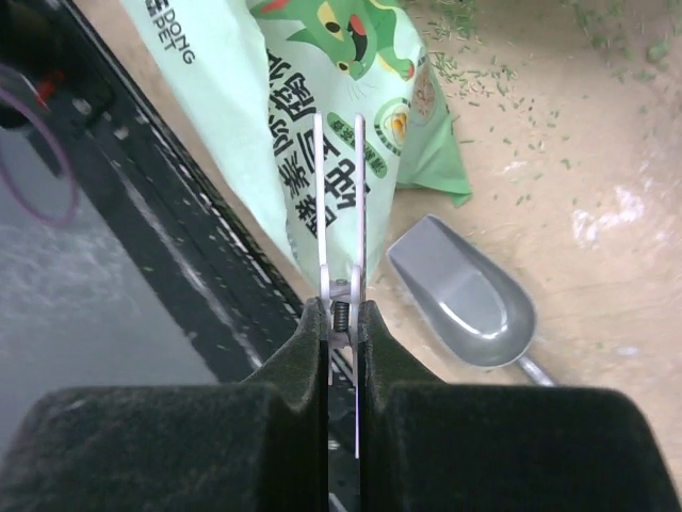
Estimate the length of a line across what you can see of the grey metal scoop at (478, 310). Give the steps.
Real size ≈ 7.9 cm
Edges: (445, 344), (511, 277)
Size in pixels = √((511 − 445)² + (344 − 277)²) = 94 px
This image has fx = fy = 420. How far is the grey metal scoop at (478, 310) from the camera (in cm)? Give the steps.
Distance from the camera = focal length × real size / size in pixels = 420 × 7.9 / 94 = 35.3 cm
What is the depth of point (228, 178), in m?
0.224
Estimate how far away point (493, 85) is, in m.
0.370
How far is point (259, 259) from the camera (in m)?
0.425
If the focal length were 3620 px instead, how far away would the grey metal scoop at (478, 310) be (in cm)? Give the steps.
Distance from the camera = focal length × real size / size in pixels = 3620 × 7.9 / 94 = 304.2 cm
